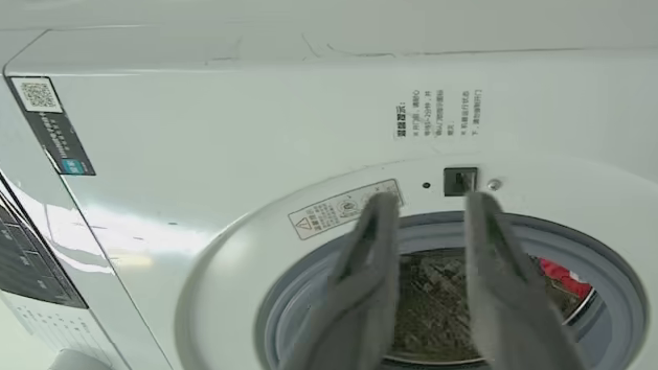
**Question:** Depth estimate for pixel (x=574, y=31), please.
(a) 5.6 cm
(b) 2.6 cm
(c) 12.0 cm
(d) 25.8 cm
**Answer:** (d) 25.8 cm

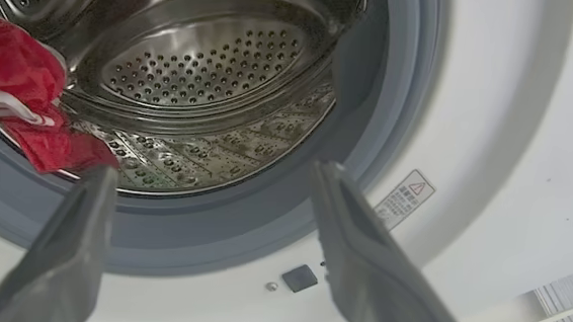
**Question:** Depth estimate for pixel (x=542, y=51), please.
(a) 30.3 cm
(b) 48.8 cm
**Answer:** (a) 30.3 cm

